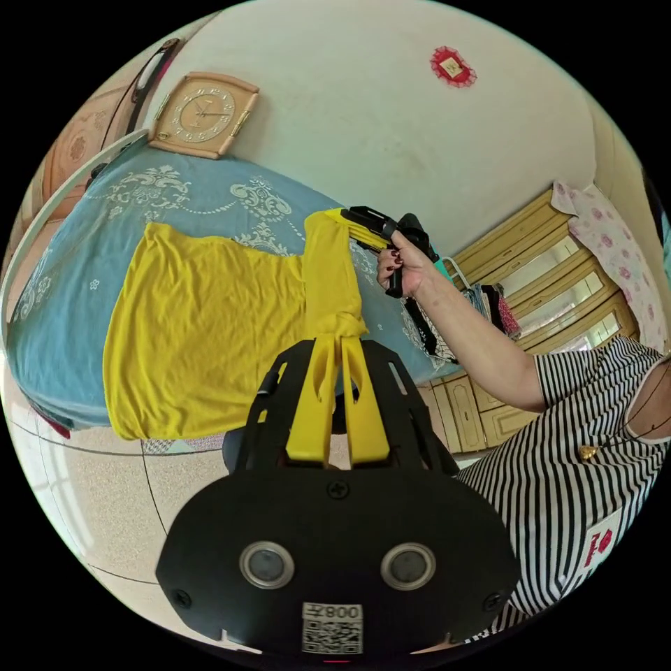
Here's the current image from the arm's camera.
- What is the depth value of the spot at (279, 277)? A rough figure will do.
- 536 mm
- What's the distance between the spot at (481, 403) and the spot at (481, 299)? A rough figure will do.
- 1347 mm
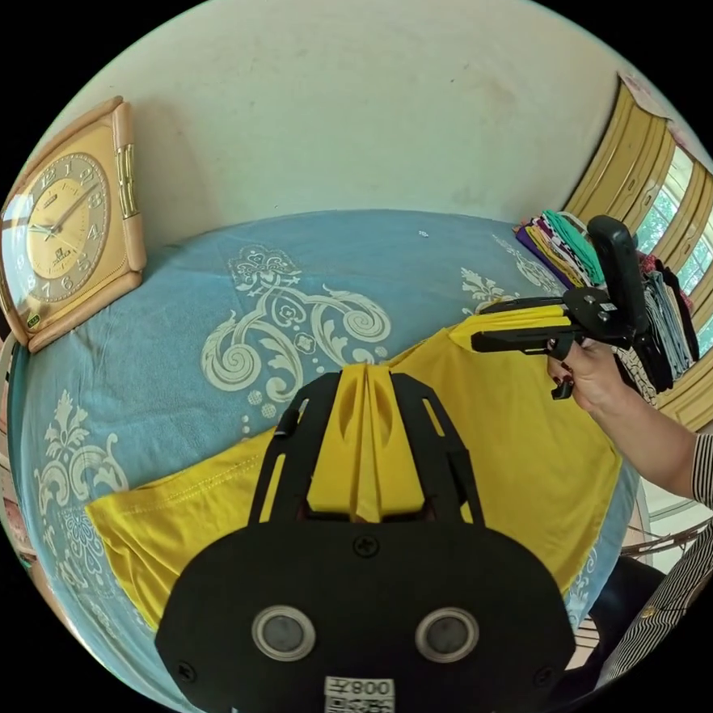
- What is the depth value of the spot at (221, 457)? A rough figure will do.
- 203 mm
- What's the distance between the spot at (423, 309) and the spot at (358, 198)? A rough figure will do.
- 442 mm
